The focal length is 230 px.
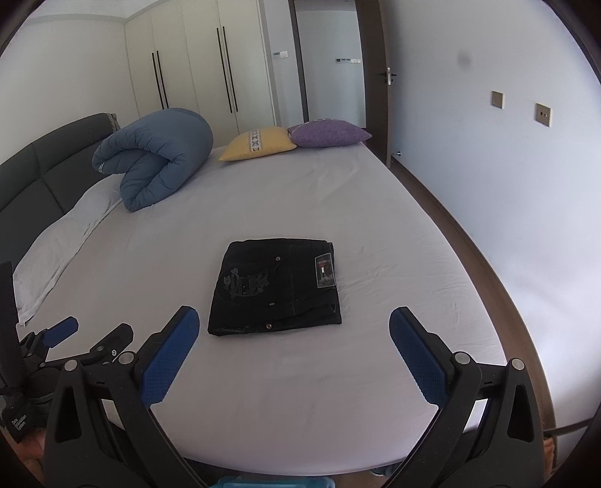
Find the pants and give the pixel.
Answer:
[276,287]

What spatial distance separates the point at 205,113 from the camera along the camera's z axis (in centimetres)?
224.6

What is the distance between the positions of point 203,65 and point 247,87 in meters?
0.60

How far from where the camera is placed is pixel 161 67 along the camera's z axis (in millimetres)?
1746

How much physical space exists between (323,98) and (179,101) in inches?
69.77

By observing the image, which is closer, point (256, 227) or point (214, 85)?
point (256, 227)

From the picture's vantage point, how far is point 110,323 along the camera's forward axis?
396mm

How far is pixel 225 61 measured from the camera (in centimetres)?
184.2

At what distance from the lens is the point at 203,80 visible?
1.96m

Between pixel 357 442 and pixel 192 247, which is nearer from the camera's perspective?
pixel 357 442

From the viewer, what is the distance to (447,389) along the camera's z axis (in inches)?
2.49

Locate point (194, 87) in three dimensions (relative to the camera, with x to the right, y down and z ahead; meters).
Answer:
(-1.190, -1.799, 2.006)

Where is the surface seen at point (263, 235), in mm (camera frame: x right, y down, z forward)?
(-87, -25, 575)

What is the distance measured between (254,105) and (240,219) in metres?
2.20

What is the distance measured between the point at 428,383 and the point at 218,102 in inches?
112.50

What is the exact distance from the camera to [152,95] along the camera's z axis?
6.427 ft

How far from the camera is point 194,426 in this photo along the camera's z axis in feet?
0.76

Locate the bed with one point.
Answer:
(376, 233)
